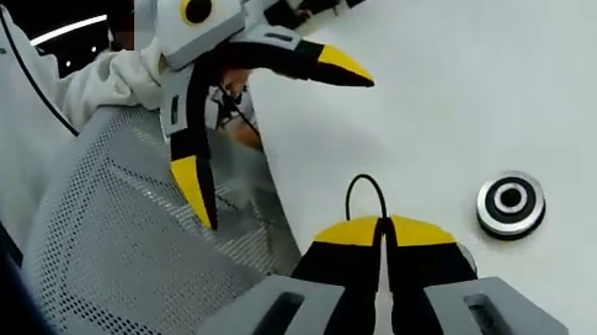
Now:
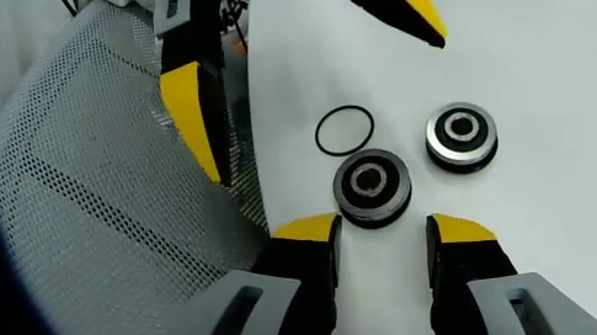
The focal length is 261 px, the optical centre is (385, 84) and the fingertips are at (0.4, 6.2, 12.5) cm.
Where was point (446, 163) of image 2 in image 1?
[498, 234]
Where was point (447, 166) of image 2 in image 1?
[498, 236]
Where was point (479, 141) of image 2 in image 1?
[527, 210]
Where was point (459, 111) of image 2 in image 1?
[506, 182]
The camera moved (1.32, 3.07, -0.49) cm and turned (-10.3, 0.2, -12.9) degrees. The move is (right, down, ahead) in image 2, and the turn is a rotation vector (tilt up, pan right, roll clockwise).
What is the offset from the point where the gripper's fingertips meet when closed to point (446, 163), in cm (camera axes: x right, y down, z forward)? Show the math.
Match in image 1: (498, 234)
Lens distortion: too large to triangulate
Estimated depth ≈ 14.0 cm
Right of the camera ≈ 3.4 cm
Down from the camera ≈ 4.4 cm
From the fingertips = (right, down, depth) − fingertips = (3.4, 4.4, 14.0) − (0.4, 6.2, 12.5) = (3.0, -1.8, 1.5) cm
Is that point where the fingertips would close? maybe
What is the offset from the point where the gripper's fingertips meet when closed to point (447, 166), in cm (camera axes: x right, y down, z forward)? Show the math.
Match in image 1: (498, 236)
Lens distortion: too large to triangulate
Estimated depth ≈ 14.1 cm
Right of the camera ≈ 3.5 cm
Down from the camera ≈ 4.7 cm
From the fingertips = (right, down, depth) − fingertips = (3.5, 4.7, 14.1) − (0.4, 6.2, 12.5) = (3.1, -1.5, 1.6) cm
Is that point where the fingertips would close? no
